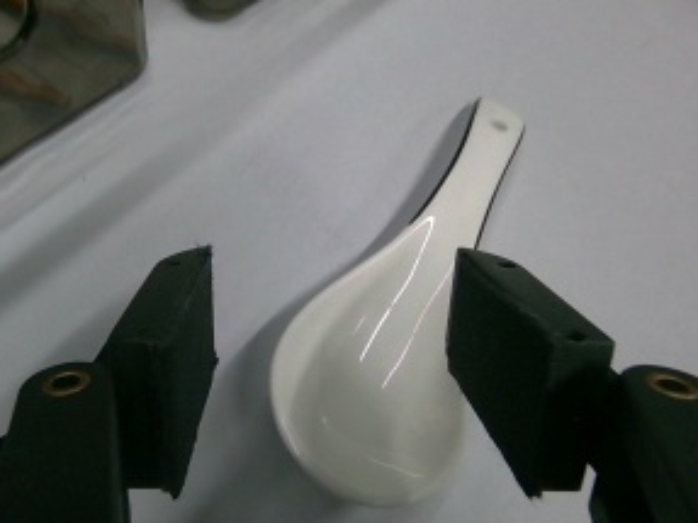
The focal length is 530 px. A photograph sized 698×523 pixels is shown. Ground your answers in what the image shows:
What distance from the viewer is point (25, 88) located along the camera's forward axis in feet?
0.376

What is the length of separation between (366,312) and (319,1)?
123 millimetres

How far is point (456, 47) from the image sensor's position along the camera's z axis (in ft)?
0.611

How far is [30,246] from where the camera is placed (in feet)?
0.385

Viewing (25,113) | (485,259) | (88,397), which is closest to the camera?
(88,397)

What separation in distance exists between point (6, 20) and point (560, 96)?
0.179 m

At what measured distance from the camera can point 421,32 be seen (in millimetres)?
186

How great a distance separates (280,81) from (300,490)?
115mm

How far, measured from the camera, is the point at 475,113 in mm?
169

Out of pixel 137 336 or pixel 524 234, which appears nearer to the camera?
pixel 137 336

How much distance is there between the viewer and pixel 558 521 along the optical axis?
0.120 meters

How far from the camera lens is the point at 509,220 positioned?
0.156m

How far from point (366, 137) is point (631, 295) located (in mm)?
86

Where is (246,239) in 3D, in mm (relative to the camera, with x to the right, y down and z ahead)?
(-26, -6, 133)

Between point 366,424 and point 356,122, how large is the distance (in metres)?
0.093

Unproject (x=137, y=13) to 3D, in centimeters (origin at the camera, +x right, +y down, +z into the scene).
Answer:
(-5.6, -6.6, 13.2)

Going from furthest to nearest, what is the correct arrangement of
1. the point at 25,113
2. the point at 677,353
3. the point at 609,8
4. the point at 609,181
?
the point at 609,8, the point at 609,181, the point at 677,353, the point at 25,113

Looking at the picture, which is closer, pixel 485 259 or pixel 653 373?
pixel 653 373

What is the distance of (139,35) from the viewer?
0.450 ft

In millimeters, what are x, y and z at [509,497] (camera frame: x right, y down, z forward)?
(35, 52, 120)

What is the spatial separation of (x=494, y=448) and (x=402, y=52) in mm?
128

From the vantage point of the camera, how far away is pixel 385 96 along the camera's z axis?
0.168 metres

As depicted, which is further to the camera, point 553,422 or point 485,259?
point 485,259
